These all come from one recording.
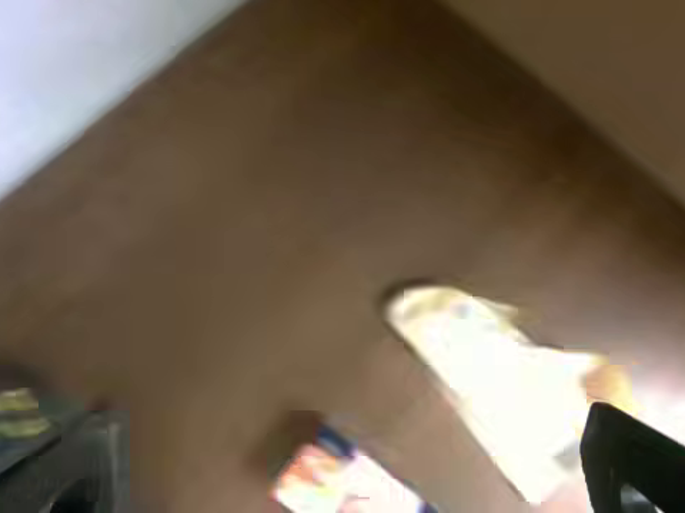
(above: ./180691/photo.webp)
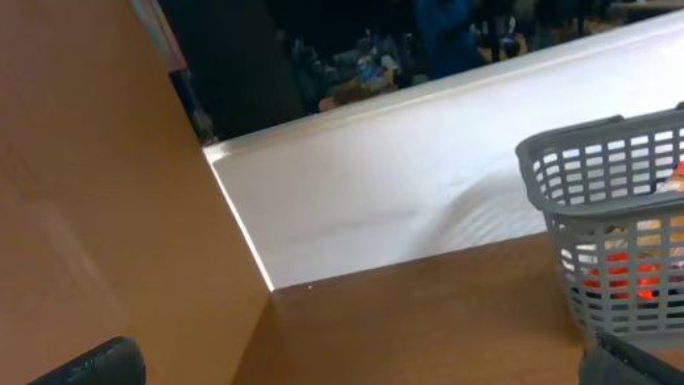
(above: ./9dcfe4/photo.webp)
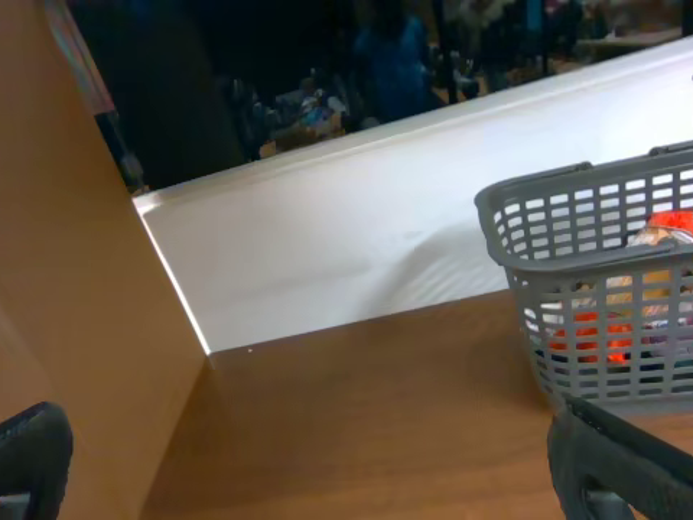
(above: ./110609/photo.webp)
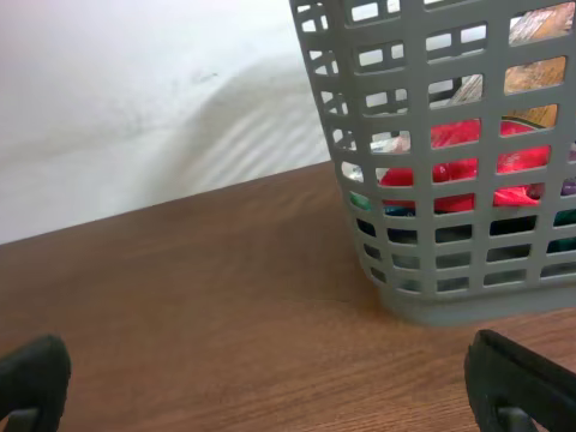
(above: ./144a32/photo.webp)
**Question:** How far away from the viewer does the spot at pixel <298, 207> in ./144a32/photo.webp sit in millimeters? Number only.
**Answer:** 521

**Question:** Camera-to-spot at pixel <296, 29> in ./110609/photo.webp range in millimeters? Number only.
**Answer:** 885

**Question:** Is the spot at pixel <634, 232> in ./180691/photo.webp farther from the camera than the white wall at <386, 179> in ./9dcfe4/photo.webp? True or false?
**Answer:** False

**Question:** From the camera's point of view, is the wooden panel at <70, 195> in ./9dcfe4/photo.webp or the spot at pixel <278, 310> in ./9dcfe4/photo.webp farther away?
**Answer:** spot at pixel <278, 310> in ./9dcfe4/photo.webp

